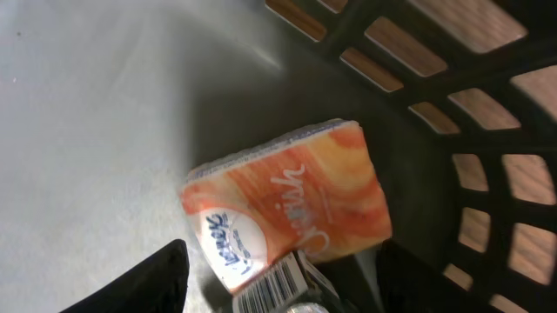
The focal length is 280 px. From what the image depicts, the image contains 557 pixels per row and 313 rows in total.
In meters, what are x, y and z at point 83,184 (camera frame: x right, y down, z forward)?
(-0.088, 0.012, 0.125)

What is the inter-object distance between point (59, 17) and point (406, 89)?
0.478ft

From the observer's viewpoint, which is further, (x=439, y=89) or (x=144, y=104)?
(x=144, y=104)

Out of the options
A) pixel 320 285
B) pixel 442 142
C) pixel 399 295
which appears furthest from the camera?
pixel 442 142

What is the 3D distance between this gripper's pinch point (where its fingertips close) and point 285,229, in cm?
1.2

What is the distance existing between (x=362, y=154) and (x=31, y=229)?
0.147 metres

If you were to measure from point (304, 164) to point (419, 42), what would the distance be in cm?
5.3

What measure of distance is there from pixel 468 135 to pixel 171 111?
0.121 meters

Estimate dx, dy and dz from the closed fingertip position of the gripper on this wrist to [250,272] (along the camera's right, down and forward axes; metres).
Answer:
(-0.011, 0.010, 0.010)

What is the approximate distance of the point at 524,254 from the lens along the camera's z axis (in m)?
0.098

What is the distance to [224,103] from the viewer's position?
0.417 feet

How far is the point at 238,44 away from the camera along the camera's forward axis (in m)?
0.125

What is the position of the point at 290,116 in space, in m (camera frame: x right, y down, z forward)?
(0.004, -0.018, 0.130)

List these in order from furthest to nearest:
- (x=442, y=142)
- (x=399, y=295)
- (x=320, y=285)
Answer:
(x=442, y=142) > (x=320, y=285) > (x=399, y=295)

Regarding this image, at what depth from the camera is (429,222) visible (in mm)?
136

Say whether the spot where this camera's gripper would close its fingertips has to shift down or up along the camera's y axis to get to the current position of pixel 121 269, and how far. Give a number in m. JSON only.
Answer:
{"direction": "down", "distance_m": 0.018}

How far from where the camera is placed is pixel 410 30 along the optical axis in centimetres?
7.7

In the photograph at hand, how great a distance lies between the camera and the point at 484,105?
0.284ft

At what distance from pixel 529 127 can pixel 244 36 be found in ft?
0.356

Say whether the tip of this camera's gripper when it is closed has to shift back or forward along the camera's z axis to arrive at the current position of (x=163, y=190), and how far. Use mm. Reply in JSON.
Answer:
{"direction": "forward", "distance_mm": 33}

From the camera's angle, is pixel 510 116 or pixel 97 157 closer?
pixel 510 116

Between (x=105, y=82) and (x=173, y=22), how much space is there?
0.130 feet

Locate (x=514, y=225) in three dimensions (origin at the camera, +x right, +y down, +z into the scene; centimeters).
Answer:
(8.5, 2.5, 10.1)

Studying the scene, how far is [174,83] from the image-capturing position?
12.5 centimetres

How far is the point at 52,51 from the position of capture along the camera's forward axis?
4.71 inches

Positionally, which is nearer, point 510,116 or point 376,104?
point 510,116

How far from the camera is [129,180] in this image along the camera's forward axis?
0.127 metres
